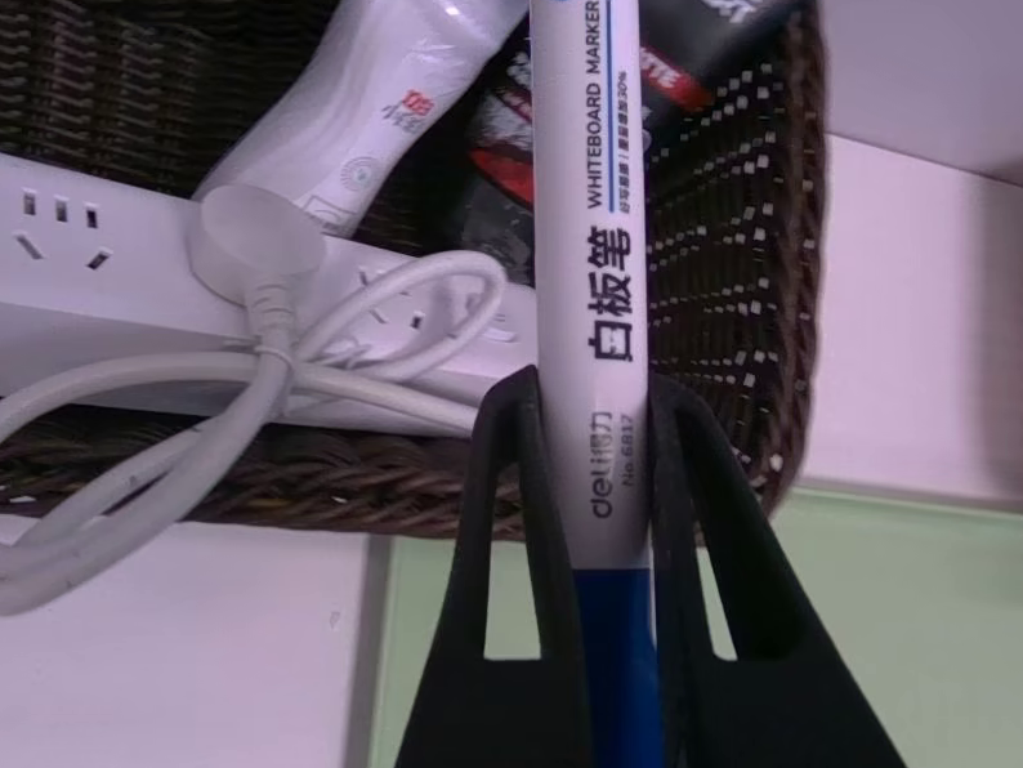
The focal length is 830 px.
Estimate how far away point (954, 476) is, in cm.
38.1
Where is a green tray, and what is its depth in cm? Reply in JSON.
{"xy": [997, 615], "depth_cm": 37.7}
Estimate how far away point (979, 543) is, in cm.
37.8
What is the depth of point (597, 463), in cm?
11.9
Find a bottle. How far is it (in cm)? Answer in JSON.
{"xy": [425, 18], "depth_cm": 22.1}
